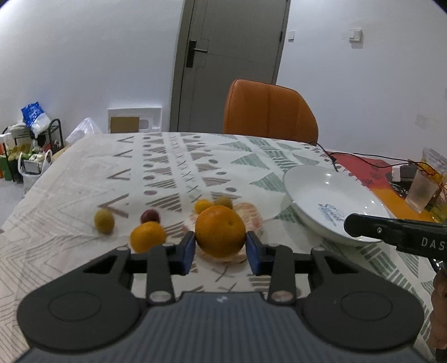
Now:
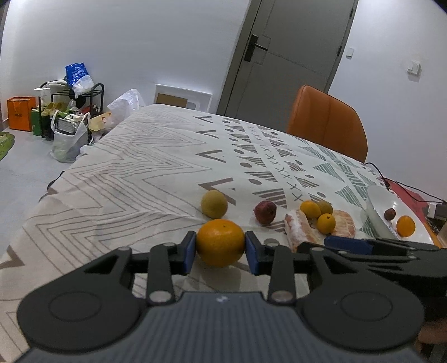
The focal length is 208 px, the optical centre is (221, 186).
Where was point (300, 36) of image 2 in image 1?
[238, 31]
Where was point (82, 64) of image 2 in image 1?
[37, 103]
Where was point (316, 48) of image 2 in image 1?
[257, 39]
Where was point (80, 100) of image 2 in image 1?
[41, 139]
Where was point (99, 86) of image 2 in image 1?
[55, 121]
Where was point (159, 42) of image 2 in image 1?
[103, 68]
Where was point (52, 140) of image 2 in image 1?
[22, 182]
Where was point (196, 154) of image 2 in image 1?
[107, 178]
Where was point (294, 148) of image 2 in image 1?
[213, 148]
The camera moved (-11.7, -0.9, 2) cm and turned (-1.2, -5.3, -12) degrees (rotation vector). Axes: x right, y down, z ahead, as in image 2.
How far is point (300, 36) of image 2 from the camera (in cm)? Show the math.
In image 1: (238, 31)
Lens distortion: too large to triangulate
Depth ≈ 127.0 cm
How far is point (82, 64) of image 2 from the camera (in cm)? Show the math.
In image 1: (37, 103)
Lens distortion: too large to triangulate
Depth ≈ 121.7 cm
